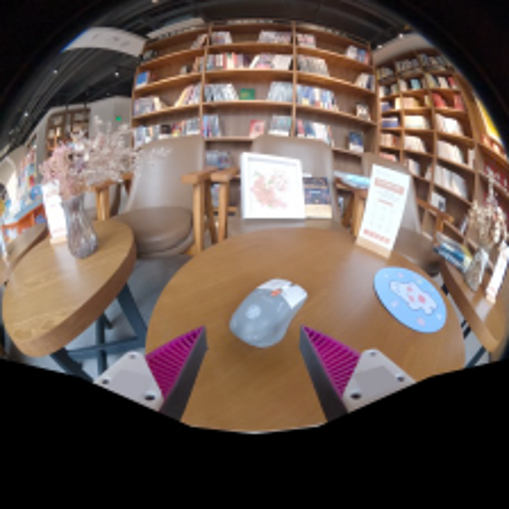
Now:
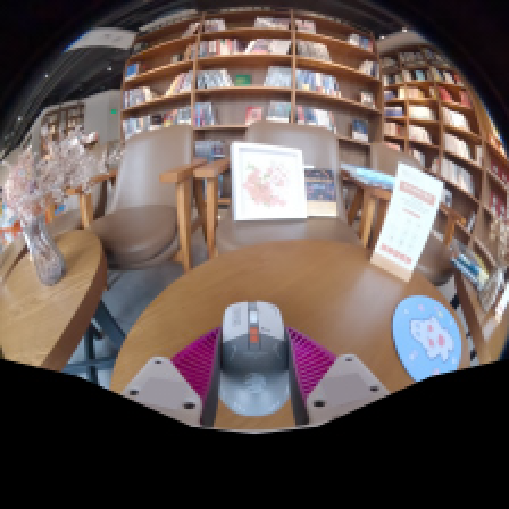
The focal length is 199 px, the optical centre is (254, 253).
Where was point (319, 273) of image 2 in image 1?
[314, 248]
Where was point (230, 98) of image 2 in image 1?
[235, 112]
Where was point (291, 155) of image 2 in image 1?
[292, 164]
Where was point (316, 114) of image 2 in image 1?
[315, 128]
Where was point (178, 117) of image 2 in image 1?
[187, 127]
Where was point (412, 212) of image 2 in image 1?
[386, 201]
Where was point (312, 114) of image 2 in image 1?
[311, 128]
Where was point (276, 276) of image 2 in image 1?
[281, 248]
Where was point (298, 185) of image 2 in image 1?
[297, 190]
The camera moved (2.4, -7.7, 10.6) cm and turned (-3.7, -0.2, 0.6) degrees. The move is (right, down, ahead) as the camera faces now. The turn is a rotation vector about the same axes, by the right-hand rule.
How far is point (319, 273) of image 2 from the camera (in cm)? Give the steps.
In image 1: (314, 248)
Lens distortion: small
With the camera's turn undone = (314, 248) rotated by (3.7, 0.2, -0.6) degrees = (315, 234)
Disparity in y = 234 − 273 = -39 px
Pixels from centre = 234 − 253 = -19 px
Depth = (focal length × move down − pixels from centre × move ahead) / disparity = (199 × (-7.7) − (-19) × 10.6) / (-39) = (-1532.3 − (-201.4)) / (-39) = -1330.9 / (-39) = 34.1 cm
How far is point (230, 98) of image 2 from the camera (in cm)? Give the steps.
In image 1: (235, 112)
Lens distortion: too large to triangulate
Depth ≈ 147.8 cm
